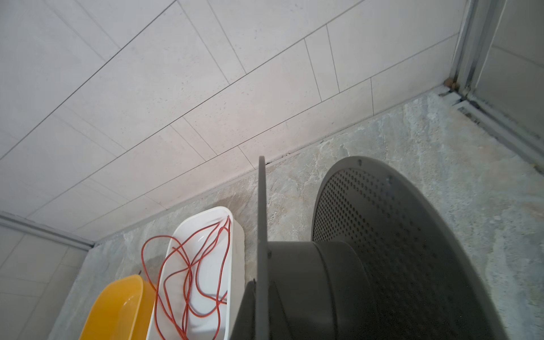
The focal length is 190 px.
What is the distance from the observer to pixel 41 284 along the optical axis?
2.000ft

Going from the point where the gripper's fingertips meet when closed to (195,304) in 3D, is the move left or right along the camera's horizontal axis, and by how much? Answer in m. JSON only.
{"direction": "left", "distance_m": 0.128}

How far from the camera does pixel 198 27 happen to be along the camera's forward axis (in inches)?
11.80

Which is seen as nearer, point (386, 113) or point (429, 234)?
point (429, 234)

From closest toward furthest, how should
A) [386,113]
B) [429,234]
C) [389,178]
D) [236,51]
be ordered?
[429,234] → [389,178] → [236,51] → [386,113]

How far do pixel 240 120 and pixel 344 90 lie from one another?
225 mm

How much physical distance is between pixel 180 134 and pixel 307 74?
29.7cm

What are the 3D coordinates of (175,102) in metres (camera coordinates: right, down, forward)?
(-0.174, -0.150, 0.383)

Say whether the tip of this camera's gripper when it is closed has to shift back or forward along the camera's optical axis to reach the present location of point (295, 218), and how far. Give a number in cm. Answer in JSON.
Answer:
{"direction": "forward", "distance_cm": 27.6}

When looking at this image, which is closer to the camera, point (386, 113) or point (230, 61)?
point (230, 61)

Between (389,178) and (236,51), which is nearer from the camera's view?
(389,178)

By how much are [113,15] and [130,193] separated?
0.425 metres

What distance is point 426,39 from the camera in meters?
0.331

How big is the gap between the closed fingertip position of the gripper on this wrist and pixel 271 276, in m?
0.010

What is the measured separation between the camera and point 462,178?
277 millimetres

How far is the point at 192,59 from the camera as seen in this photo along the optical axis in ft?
1.087

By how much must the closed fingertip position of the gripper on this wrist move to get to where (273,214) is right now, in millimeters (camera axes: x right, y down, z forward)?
(25, 13, 304)

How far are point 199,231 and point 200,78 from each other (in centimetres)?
30.2

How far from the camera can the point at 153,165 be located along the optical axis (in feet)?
1.634

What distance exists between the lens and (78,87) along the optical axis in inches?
13.66

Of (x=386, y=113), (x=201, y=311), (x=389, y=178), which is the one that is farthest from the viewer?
(x=386, y=113)

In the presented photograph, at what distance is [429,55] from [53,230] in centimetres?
113.7

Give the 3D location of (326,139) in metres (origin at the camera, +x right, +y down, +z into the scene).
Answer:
(0.147, -0.093, 0.437)

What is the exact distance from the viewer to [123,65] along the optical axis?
329 millimetres

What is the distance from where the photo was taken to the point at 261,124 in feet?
1.424

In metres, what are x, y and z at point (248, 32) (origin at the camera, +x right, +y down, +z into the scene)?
(-0.021, -0.228, 0.309)

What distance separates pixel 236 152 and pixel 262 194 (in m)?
0.420
